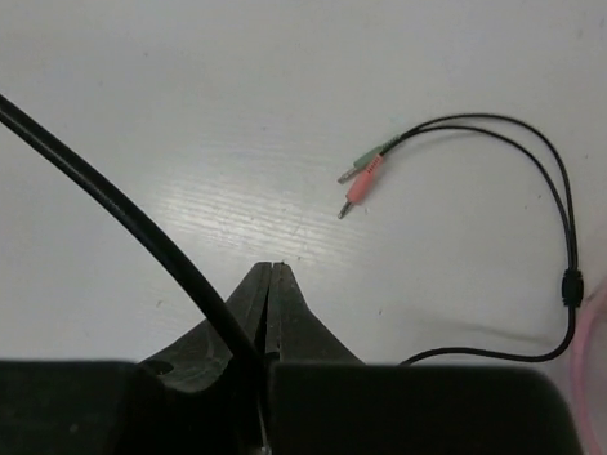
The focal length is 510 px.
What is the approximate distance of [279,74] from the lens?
0.340m

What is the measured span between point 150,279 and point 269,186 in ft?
0.340

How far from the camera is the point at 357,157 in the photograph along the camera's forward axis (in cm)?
32.3

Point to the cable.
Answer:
(62, 157)

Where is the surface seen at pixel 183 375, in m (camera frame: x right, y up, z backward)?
(-0.017, -0.021, -0.070)

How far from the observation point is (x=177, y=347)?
0.085 metres

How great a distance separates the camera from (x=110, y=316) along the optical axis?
34.6cm

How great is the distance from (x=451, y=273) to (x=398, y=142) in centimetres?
8.7

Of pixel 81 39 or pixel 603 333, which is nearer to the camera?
pixel 603 333

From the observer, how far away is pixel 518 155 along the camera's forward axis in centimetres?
30.3

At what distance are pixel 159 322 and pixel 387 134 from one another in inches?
7.66

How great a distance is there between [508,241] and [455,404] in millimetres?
288

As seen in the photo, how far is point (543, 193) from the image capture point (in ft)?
0.978

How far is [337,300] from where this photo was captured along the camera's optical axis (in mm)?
316

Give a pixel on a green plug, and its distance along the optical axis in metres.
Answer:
(366, 161), 0.320 metres

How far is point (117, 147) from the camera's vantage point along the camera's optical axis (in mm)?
359

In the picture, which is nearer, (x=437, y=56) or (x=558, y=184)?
(x=558, y=184)

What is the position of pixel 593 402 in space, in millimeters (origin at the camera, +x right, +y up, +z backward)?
(156, -94, -276)

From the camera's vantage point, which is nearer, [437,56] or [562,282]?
[562,282]
